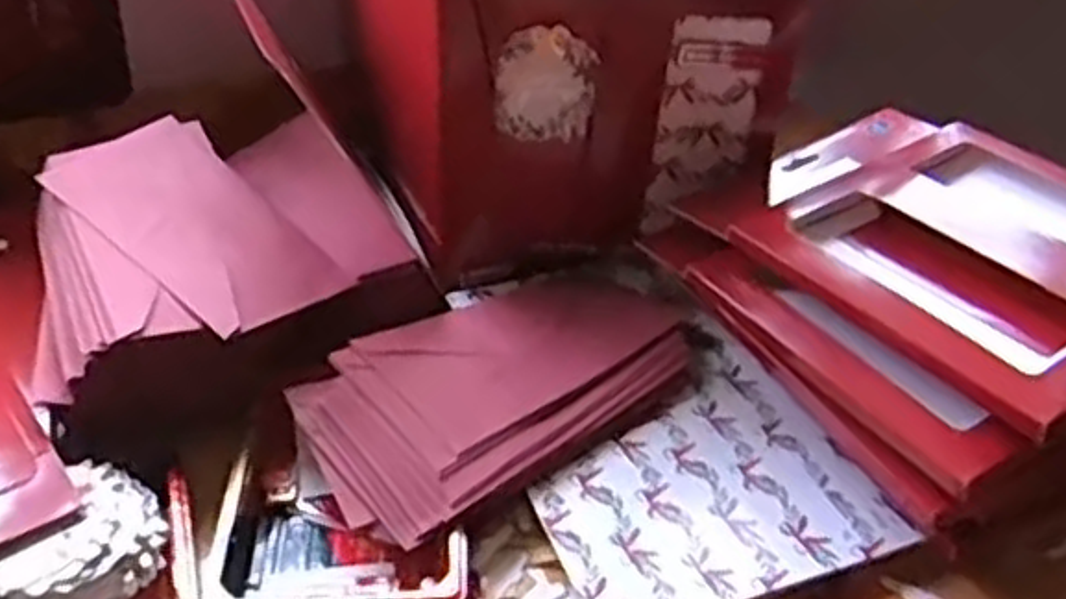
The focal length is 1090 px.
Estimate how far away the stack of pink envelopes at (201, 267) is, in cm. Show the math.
Edge pixels: (29, 393), (413, 240)
True size ≈ 23.7 cm
Apparent size = √((413 - 29)² + (393 - 240)²) = 413 px
Depth = focal length × true size / apparent size = 1090 × 23.7 / 413 = 62.5 cm
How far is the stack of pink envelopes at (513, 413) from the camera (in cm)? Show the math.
Edge pixels: (330, 493), (672, 305)
True size ≈ 20.9 cm
Apparent size = √((672 - 330)² + (493 - 305)²) = 390 px
Depth = focal length × true size / apparent size = 1090 × 20.9 / 390 = 58.4 cm
